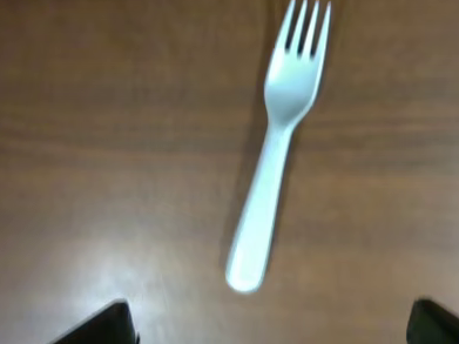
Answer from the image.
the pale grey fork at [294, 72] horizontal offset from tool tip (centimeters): right 0.9
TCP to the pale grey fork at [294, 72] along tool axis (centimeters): 11.6
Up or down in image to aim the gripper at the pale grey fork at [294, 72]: up
